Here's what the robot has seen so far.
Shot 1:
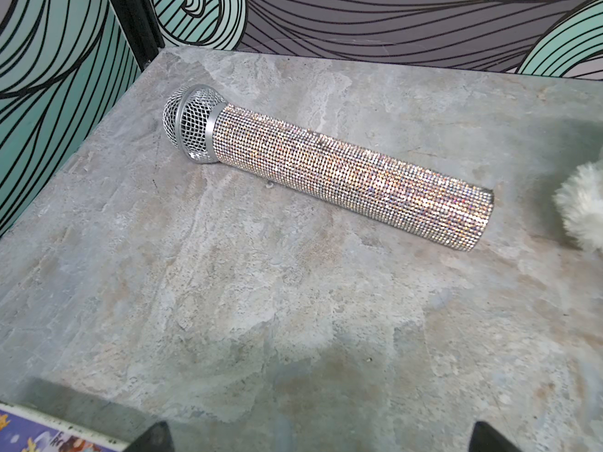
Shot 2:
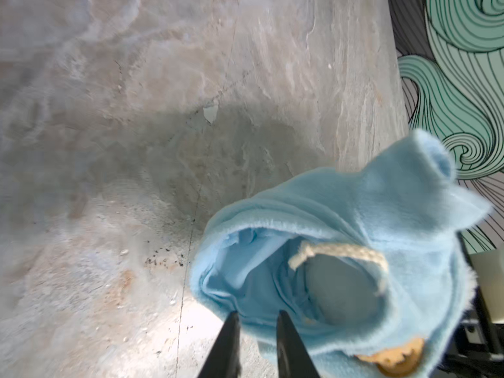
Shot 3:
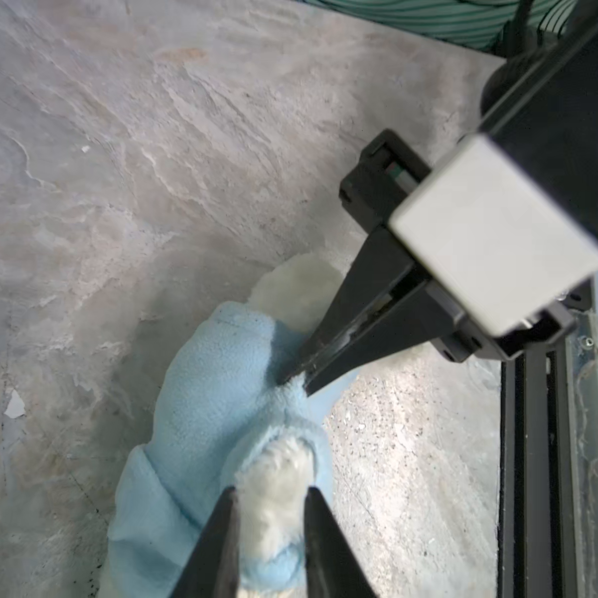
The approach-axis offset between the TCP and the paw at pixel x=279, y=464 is 2 cm.
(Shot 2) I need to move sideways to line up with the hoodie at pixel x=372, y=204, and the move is 5 cm right.
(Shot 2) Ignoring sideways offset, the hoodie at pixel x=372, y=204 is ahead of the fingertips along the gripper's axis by 3 cm.
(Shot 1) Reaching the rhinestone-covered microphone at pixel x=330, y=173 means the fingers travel 1 cm right, 4 cm up and 14 cm forward.
